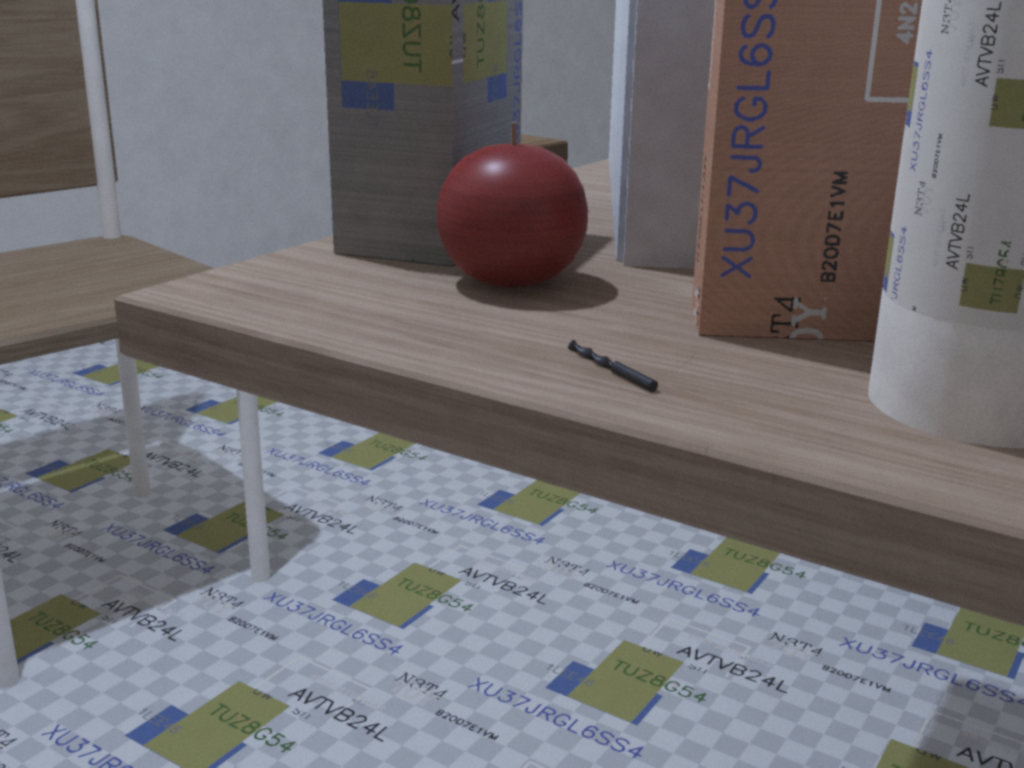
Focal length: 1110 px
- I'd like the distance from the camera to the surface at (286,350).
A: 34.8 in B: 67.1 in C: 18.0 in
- C
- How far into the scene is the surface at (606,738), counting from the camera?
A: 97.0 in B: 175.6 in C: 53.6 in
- C
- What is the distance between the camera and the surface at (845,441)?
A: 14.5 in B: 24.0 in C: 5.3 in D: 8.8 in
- A
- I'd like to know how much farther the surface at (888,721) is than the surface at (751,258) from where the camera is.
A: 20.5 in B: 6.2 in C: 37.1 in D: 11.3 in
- C
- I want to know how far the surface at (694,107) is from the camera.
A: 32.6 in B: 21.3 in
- B
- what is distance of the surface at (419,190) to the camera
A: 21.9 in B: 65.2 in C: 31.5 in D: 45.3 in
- A
